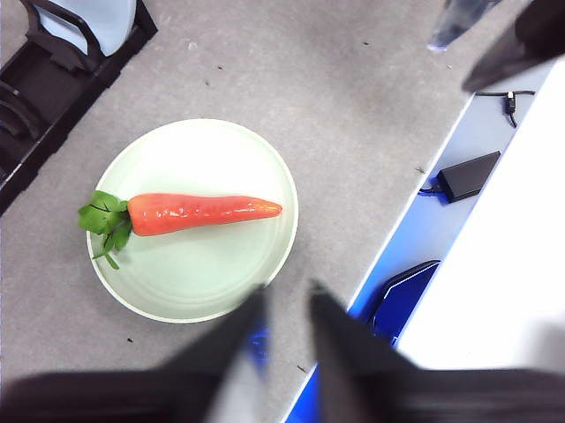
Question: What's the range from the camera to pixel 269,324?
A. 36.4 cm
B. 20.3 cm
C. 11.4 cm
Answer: A

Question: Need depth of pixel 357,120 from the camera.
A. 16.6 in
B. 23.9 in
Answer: A

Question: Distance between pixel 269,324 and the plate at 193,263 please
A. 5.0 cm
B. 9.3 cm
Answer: B

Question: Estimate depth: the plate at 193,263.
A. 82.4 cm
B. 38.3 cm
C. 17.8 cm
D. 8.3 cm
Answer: B

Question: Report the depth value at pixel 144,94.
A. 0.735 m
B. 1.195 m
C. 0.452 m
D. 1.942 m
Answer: C

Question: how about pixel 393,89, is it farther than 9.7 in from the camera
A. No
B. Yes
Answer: B

